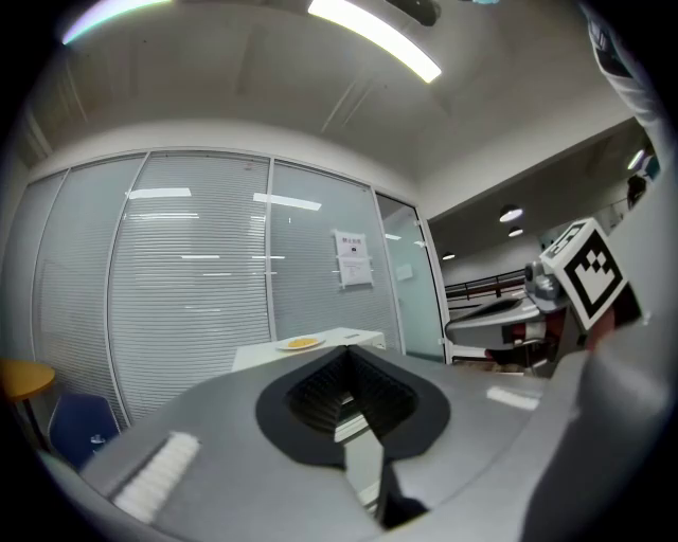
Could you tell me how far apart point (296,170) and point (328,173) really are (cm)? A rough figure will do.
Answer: 32 cm or so.
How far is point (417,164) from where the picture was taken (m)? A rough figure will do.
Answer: Maybe 2.14 m.
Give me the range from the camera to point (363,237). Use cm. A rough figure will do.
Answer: Around 140 cm.
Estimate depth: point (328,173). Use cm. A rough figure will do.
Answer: 138 cm from the camera.
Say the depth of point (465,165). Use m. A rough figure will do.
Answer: About 1.51 m from the camera.
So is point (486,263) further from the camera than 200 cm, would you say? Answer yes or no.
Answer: yes
